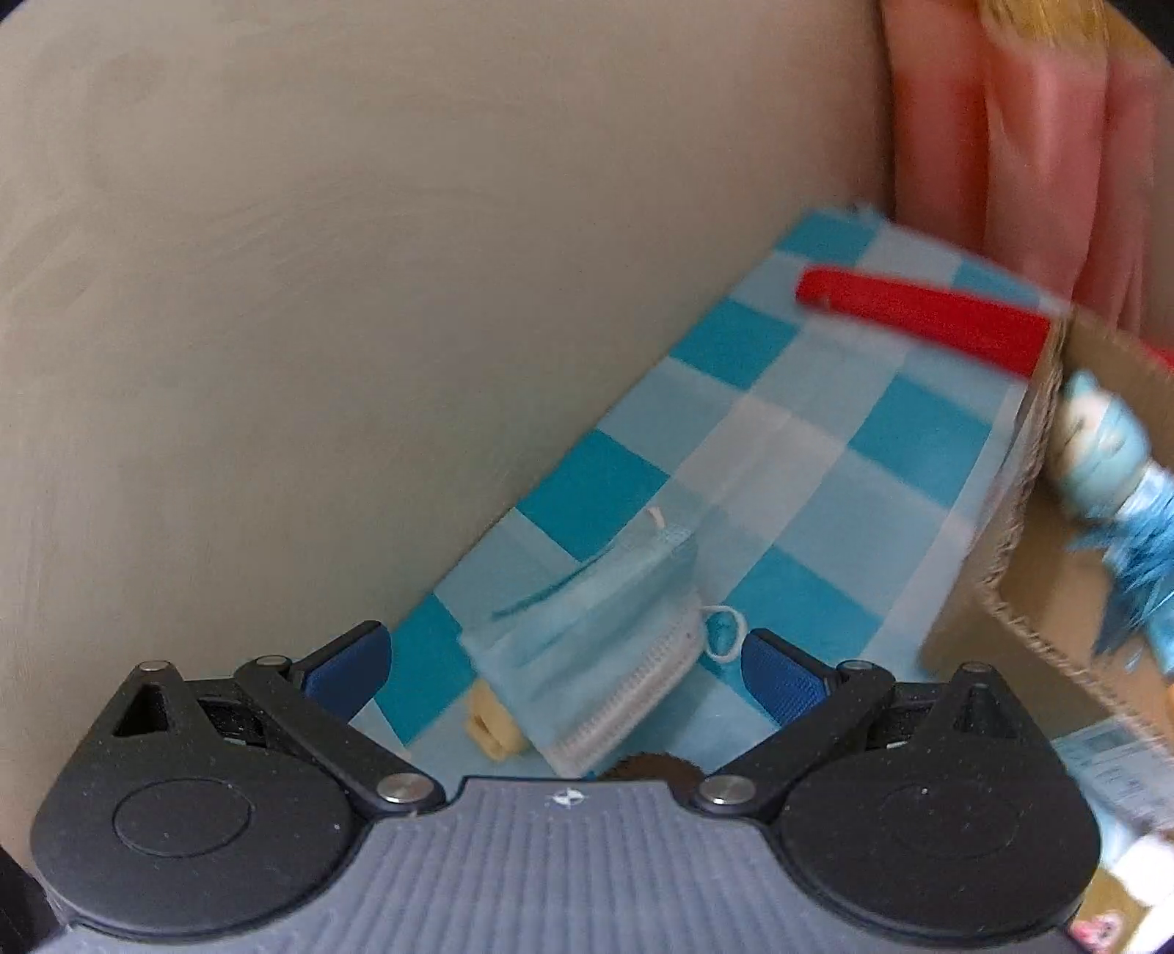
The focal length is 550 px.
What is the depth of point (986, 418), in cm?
20.0
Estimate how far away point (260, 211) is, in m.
0.118
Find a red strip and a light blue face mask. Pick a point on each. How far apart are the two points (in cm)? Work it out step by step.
Red strip: pixel (924, 315), depth ~ 22.4 cm
Light blue face mask: pixel (602, 646), depth ~ 16.4 cm
Offset in the image plane ~ 22.1 cm
Depth offset = 22.4 - 16.4 = 6.0 cm
Straight-line distance = sqrt(offset in the image plane**2 + depth offset**2) = sqrt(22.1**2 + 6.0**2) = 22.9 cm
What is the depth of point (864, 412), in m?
0.224
